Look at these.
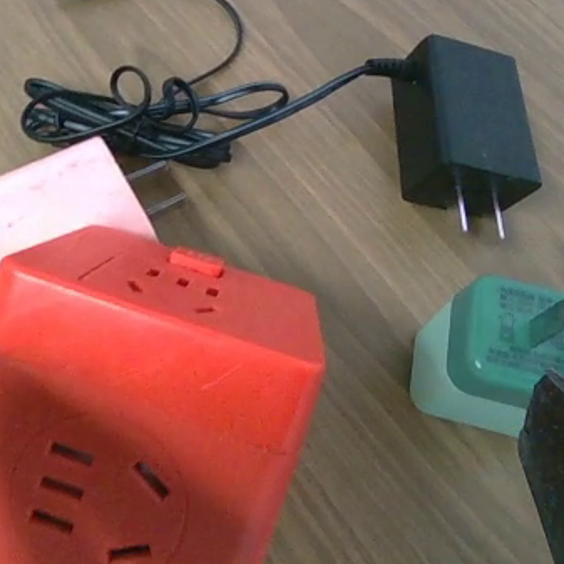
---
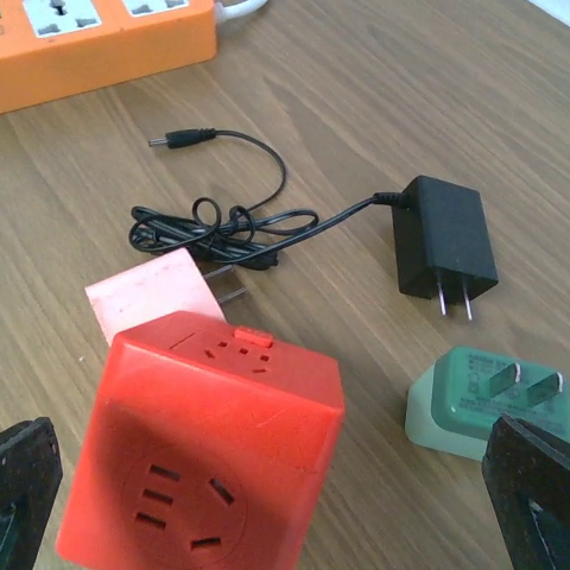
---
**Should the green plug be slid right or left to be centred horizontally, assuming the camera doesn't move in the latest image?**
left

